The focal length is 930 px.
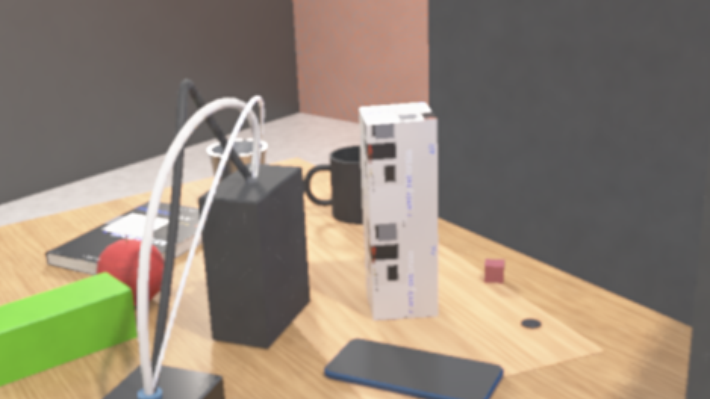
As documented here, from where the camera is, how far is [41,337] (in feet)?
2.90

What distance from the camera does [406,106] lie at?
965 mm

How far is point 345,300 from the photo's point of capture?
103.0 centimetres

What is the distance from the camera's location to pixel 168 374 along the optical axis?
2.664 feet

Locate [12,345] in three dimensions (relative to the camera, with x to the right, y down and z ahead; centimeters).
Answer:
(-33.0, 14.2, 86.6)

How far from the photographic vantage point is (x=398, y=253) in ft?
3.14

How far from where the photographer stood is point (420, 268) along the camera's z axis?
0.97 metres

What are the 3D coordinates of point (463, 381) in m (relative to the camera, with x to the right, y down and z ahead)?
(0.096, 0.163, 0.848)

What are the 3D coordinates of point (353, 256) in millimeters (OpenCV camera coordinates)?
(-3, 70, 1145)

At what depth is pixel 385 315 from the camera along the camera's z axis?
980mm

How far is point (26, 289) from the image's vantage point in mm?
1083

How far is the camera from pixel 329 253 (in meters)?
1.16
